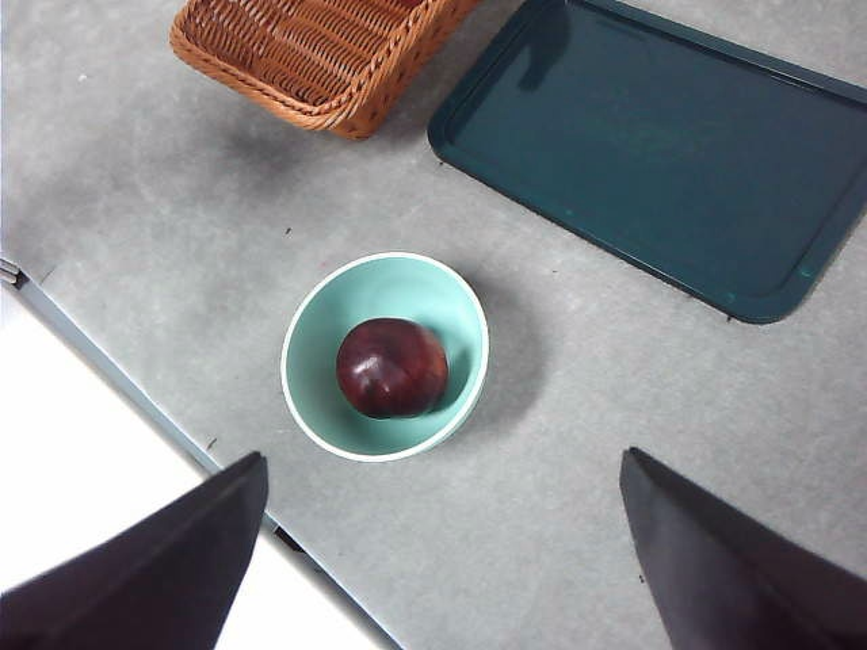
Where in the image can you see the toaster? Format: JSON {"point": null}
